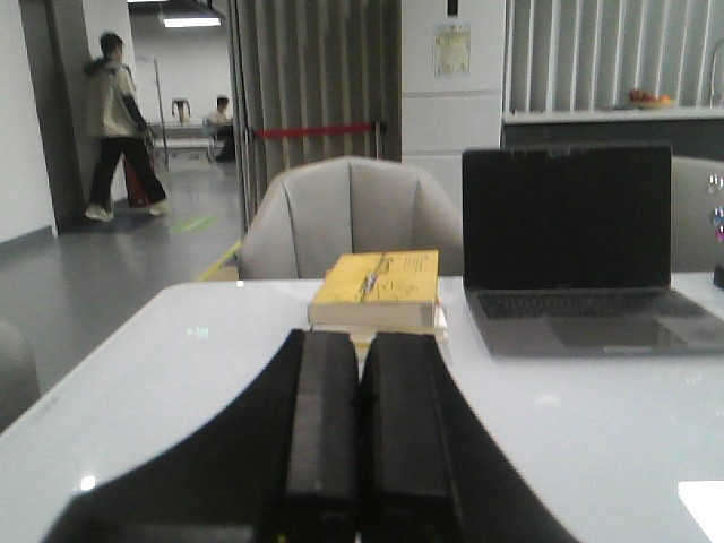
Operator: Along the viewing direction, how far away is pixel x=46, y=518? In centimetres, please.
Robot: Roughly 40.3cm from the viewpoint.
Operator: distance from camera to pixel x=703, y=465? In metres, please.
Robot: Around 0.437m.
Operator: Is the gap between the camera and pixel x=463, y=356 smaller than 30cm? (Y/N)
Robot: N.
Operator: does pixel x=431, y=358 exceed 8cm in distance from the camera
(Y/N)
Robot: Y.
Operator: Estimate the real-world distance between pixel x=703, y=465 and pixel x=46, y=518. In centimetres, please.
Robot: Approximately 49.6cm.
